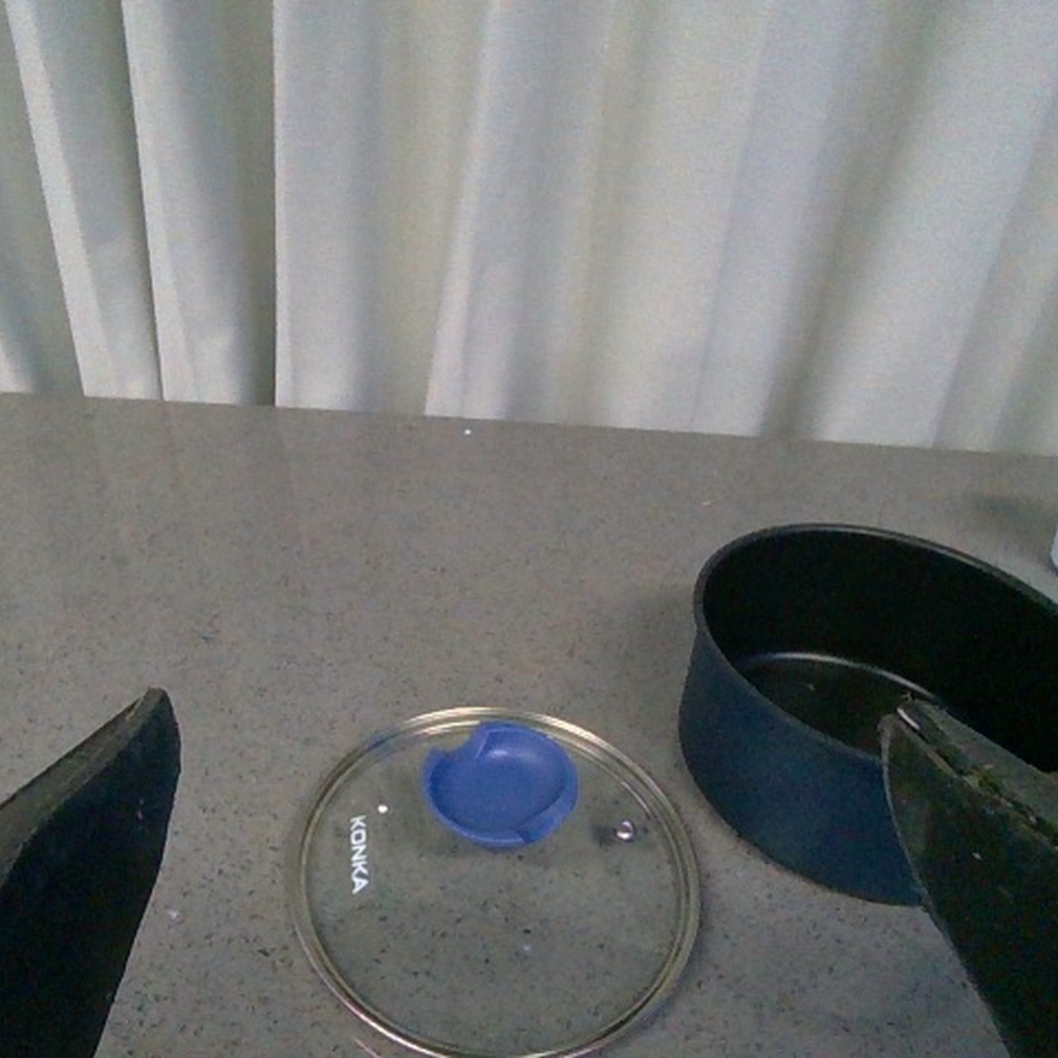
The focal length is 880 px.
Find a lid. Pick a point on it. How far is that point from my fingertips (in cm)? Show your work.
Where the fingertips would meet: pixel (517, 727), depth ≈ 10.2 cm
Lid: pixel (494, 882), depth ≈ 35.3 cm
Ahead = object depth − fingertip depth = 35.3 − 10.2 = 25.1 cm
Right of the fingertips ≈ 1.3 cm
Down from the fingertips ≈ 11.6 cm
Distance = √(ahead² + right² + down²) = √(25.1² + 1.3² + 11.6²) = 27.7 cm
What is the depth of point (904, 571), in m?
0.43
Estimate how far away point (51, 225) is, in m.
0.67
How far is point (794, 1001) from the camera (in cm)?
31.4
